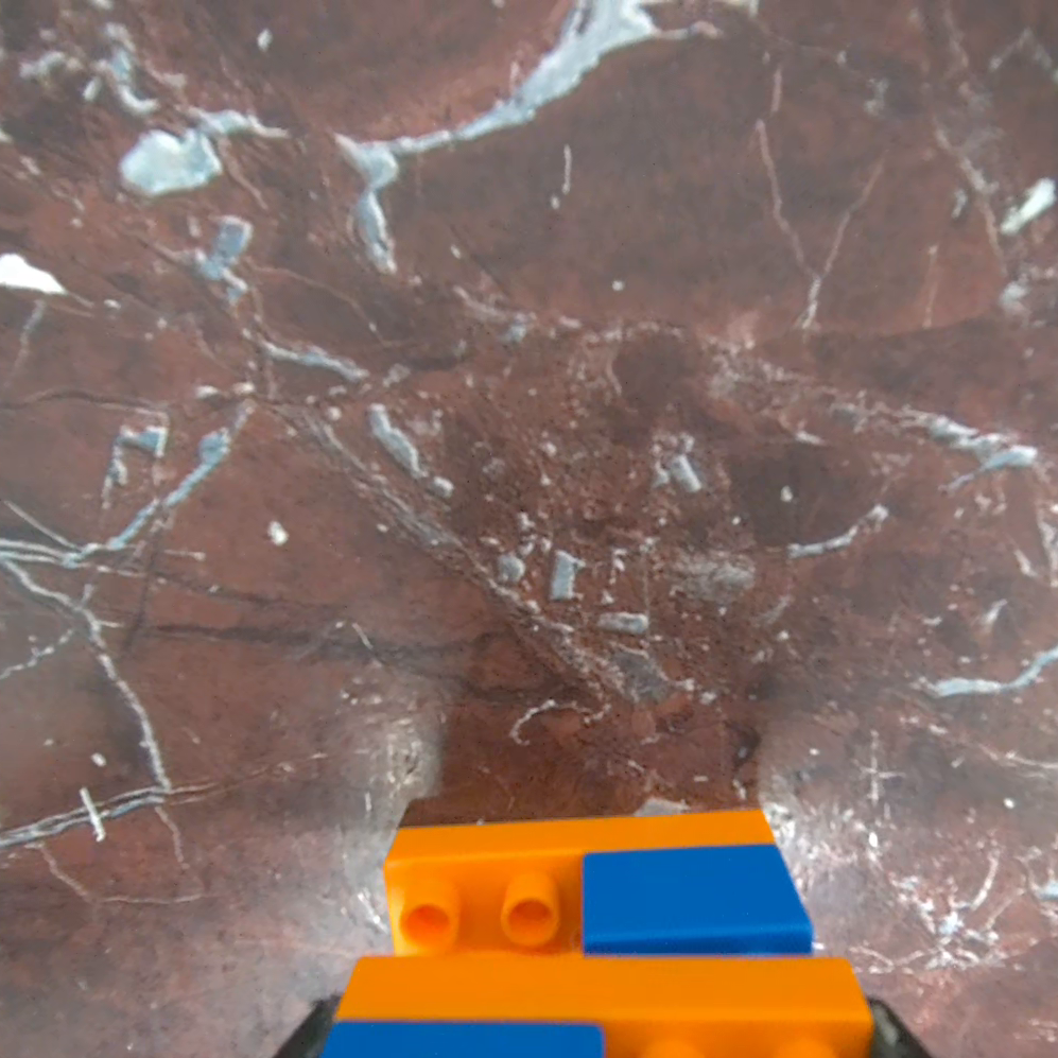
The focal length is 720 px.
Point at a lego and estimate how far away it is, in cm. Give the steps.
Pixel: (708, 899)
Edge pixels: (583, 899), (799, 899)
Span in pixels = 799 - 583 = 216 px
Real span ≈ 3.2 cm
Depth = focal length · real span / span in pixels = 720 · 3.2 / 216 = 10.7 cm
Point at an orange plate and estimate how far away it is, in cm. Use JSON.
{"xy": [481, 886], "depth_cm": 11.4}
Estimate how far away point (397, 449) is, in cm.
10.7
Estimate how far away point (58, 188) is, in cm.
9.7
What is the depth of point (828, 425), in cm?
10.7
